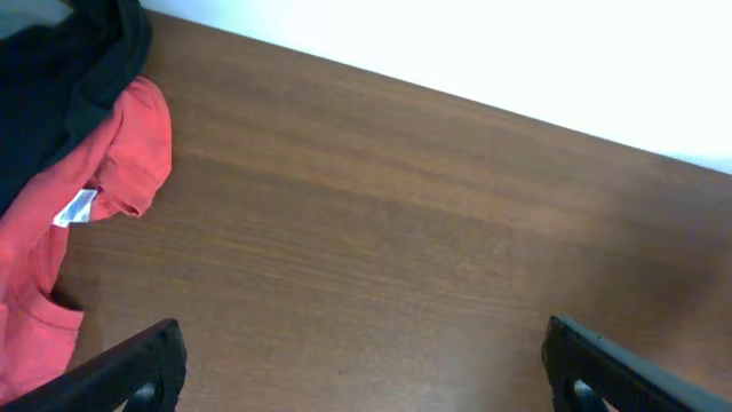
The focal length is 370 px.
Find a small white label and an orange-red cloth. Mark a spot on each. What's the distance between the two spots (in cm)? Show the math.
Small white label: at (74, 213), depth ≈ 31.5 cm
Orange-red cloth: at (118, 164), depth ≈ 31.3 cm
Gap across the image ≈ 5.7 cm
Depth gap = 31.5 - 31.3 = 0.2 cm
Total distance = sqrt(gap across the image^2 + depth gap^2) = sqrt(5.7^2 + 0.2^2) = 5.7 cm
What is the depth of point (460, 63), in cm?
40.2
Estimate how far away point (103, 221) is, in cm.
32.7
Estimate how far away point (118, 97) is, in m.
0.316
